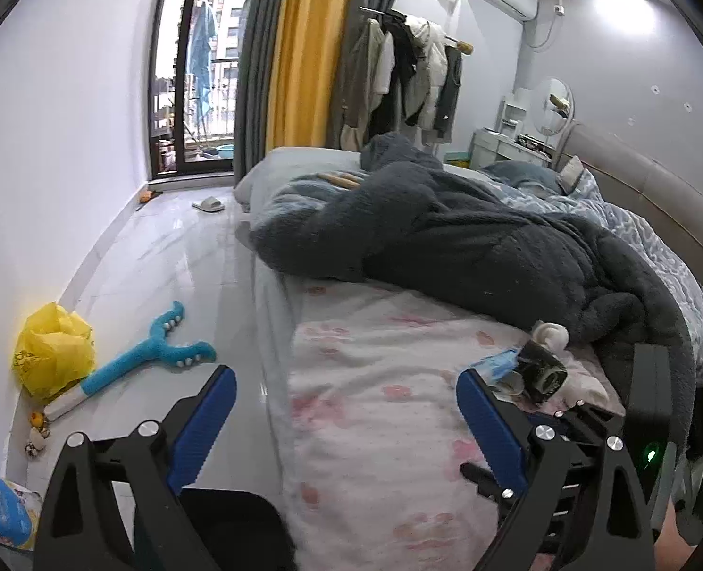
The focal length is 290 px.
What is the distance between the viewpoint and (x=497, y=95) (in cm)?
193.9

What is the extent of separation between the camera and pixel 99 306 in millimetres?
814

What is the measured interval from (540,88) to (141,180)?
3.23 meters

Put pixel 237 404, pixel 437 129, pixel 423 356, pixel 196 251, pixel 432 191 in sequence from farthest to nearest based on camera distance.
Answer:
1. pixel 437 129
2. pixel 196 251
3. pixel 237 404
4. pixel 432 191
5. pixel 423 356

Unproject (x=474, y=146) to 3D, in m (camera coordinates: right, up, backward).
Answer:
(1.094, 1.237, -2.197)

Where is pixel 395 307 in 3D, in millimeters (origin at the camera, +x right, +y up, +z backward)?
(60, -30, -394)

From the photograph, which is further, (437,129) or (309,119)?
(437,129)

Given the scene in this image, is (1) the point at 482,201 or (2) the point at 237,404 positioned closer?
(1) the point at 482,201

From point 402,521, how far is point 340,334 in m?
0.21

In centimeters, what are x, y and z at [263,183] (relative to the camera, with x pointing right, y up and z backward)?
(-28.1, 32.8, -86.4)

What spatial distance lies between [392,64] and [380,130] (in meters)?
0.48

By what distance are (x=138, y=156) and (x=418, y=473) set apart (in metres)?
2.21

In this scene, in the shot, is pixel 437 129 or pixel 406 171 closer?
pixel 406 171

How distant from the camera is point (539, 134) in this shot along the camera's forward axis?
1767mm

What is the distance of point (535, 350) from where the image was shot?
30.1 cm

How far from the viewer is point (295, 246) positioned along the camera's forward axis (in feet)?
1.18

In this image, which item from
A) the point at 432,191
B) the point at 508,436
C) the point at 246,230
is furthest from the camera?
the point at 246,230

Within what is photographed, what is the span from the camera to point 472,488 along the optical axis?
194 millimetres

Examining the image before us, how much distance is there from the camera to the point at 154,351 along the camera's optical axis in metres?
0.70

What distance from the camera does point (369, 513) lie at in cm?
18.2

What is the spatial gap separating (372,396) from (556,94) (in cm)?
268.3

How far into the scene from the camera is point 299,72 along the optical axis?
4.694ft

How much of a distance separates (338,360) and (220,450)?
506 mm
